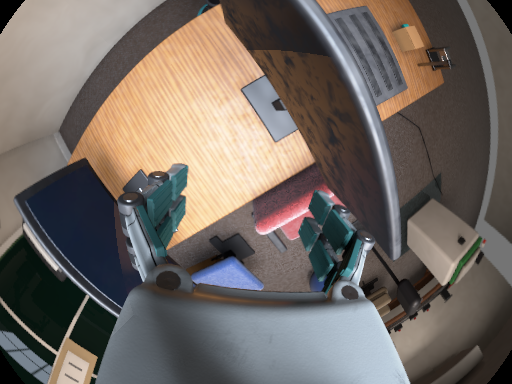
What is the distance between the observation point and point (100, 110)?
581mm

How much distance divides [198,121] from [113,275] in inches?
25.39

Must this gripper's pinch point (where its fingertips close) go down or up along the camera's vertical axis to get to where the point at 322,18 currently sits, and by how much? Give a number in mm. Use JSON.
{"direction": "up", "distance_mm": 186}

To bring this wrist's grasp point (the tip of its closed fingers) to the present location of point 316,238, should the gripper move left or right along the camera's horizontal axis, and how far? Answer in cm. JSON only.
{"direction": "right", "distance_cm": 5.7}

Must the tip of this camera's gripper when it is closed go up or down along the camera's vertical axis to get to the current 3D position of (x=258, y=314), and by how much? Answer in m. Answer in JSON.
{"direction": "down", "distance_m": 0.021}

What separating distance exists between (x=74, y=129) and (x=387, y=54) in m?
2.734

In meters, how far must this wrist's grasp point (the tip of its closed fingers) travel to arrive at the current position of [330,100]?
0.182

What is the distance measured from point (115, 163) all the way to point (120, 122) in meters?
0.207

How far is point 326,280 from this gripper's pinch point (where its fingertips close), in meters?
0.085

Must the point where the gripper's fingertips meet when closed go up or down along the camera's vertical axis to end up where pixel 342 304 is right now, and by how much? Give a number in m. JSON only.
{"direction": "down", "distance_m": 0.025}

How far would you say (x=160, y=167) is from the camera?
0.731 metres

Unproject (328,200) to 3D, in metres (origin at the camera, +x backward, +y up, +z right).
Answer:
(-0.134, -0.007, 0.057)

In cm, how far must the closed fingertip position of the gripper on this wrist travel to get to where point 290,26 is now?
21.7

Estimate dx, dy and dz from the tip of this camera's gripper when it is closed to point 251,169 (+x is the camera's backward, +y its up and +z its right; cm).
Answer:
(-61.5, 10.7, -1.3)

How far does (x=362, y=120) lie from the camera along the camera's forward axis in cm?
16.7

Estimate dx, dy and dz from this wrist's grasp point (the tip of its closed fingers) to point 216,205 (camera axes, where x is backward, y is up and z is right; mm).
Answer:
(-678, -51, -177)

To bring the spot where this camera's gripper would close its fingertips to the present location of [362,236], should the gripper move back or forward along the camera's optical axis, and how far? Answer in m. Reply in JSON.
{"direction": "back", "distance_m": 0.055}

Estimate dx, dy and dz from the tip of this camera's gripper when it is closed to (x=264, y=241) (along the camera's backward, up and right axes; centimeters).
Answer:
(-175.2, -52.1, 9.8)

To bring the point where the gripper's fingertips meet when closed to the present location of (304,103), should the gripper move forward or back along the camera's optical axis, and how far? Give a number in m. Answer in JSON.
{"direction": "forward", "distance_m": 0.166}

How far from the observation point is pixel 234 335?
33 millimetres
